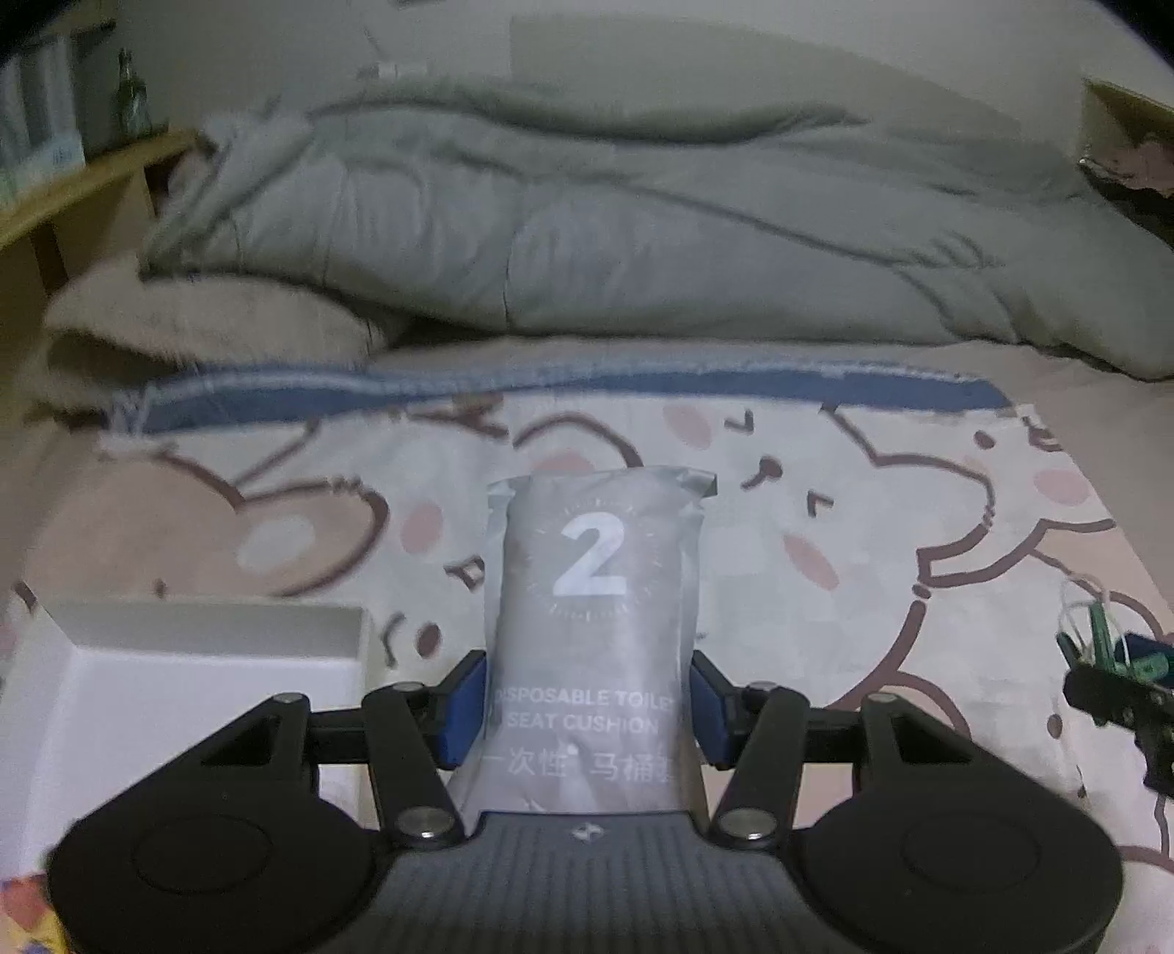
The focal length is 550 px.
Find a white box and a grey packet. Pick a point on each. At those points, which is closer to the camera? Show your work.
White box: pixel (156, 690), depth: about 25.8 cm
Grey packet: pixel (588, 558), depth: about 15.3 cm
Depths: 15.3 < 25.8
Closer: grey packet
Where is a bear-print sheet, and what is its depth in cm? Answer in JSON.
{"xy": [899, 551], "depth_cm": 34.2}
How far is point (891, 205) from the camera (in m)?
0.53
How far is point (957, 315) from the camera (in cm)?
55.6
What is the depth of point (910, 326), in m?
0.55
